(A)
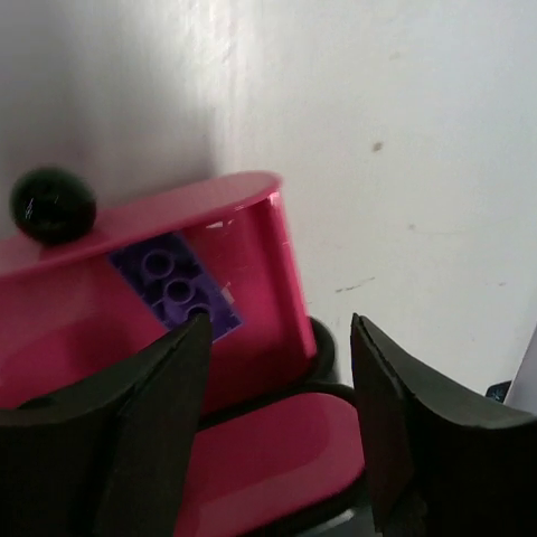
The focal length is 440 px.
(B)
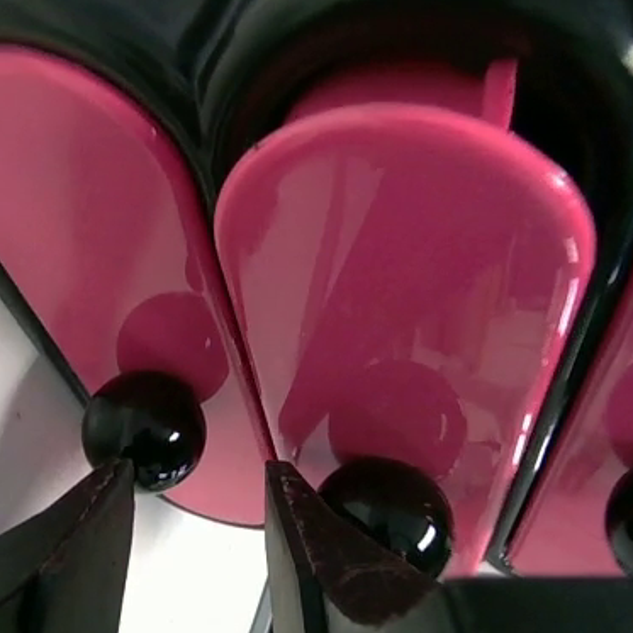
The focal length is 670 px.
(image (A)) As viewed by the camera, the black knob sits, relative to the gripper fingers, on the left.
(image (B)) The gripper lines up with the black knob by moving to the left.
